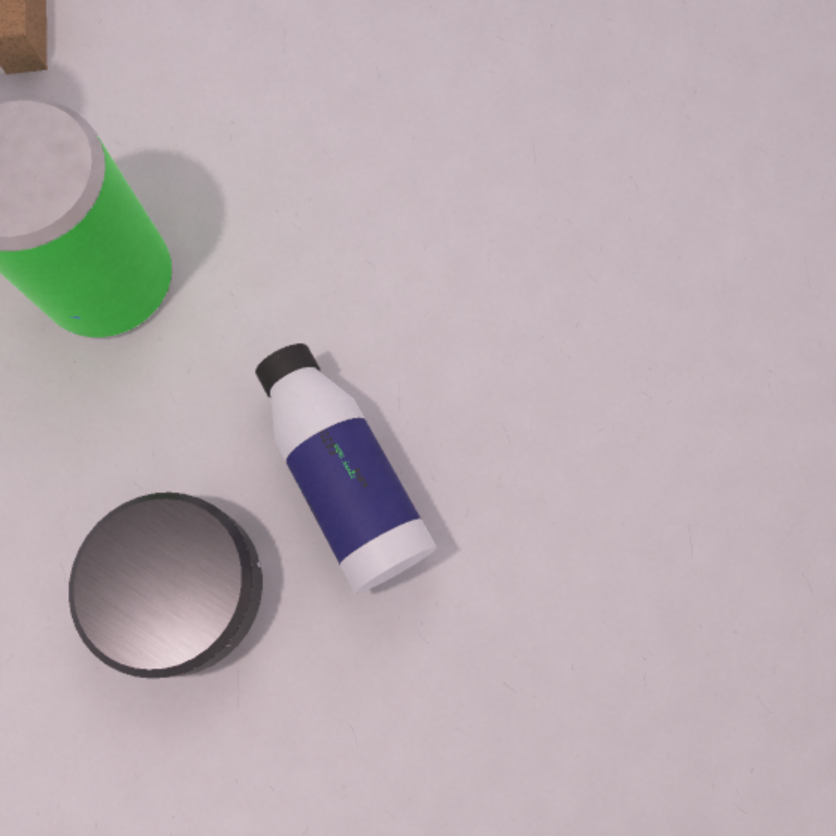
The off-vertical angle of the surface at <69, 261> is 0°.
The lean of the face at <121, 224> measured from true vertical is 0°.
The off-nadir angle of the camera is 16°.
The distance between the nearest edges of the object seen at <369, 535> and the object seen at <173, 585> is 3.3 cm.
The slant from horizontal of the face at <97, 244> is 90°.
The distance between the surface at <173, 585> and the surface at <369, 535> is 9.3 cm.
